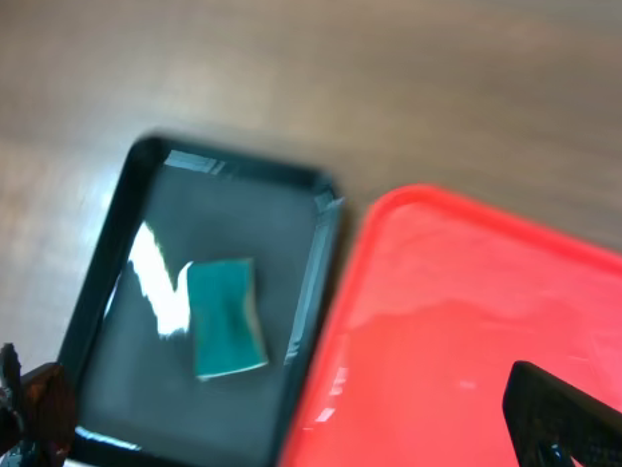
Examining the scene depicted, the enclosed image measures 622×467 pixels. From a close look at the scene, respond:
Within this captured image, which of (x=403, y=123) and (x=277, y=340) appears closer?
(x=277, y=340)

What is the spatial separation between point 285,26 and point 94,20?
0.661 ft

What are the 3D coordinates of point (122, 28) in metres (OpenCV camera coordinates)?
(-0.197, -0.214, 0.440)

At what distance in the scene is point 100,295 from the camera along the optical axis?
0.366 meters

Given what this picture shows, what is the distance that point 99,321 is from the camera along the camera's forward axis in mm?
370

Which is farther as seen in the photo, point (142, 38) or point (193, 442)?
point (142, 38)

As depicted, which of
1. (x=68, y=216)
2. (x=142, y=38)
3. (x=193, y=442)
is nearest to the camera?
(x=193, y=442)

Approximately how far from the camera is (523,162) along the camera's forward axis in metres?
0.421

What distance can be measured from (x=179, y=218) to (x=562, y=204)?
355 mm

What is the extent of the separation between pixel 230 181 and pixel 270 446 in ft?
0.765

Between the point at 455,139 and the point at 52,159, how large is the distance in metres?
0.389

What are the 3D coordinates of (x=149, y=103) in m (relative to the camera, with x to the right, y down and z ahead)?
(-0.161, -0.129, 0.422)

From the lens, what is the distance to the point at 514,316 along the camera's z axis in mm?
386

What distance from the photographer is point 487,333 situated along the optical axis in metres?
0.382

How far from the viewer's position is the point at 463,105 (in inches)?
17.02

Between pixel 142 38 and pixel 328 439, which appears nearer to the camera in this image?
pixel 328 439

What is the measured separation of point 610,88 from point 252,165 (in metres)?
0.363

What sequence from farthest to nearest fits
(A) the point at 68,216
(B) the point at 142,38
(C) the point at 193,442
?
(B) the point at 142,38, (A) the point at 68,216, (C) the point at 193,442

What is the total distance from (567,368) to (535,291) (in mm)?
69

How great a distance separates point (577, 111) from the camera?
0.435 meters

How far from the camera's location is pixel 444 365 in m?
0.375

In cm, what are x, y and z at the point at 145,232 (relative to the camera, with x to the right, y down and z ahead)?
(-15.2, -0.1, 39.1)

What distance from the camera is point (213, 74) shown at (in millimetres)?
431
